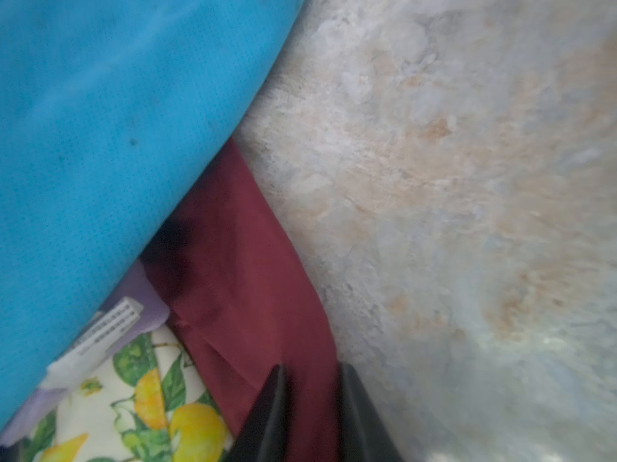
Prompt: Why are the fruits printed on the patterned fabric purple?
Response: They are not purple; they are yellow and orange.

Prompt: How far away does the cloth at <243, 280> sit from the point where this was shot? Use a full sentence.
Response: From the viewpoint of this photo, the cloth at <243, 280> is 10.1 centimetres away.

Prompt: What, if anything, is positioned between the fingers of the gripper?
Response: A piece of dark red fabric is between the gripper's fingers.

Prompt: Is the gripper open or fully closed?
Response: Open, with its fingers apart.

